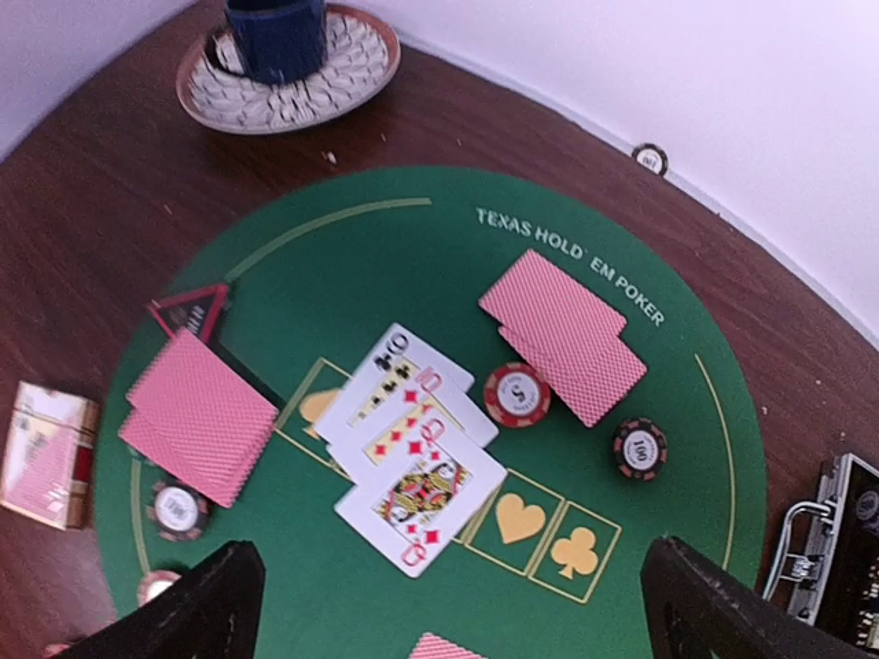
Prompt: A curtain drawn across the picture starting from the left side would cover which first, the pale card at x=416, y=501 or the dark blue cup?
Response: the dark blue cup

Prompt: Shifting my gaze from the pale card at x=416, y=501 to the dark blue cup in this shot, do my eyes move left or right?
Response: left

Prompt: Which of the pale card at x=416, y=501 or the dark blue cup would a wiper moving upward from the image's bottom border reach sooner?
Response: the pale card

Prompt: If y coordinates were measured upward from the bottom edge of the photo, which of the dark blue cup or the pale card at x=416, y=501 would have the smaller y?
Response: the pale card

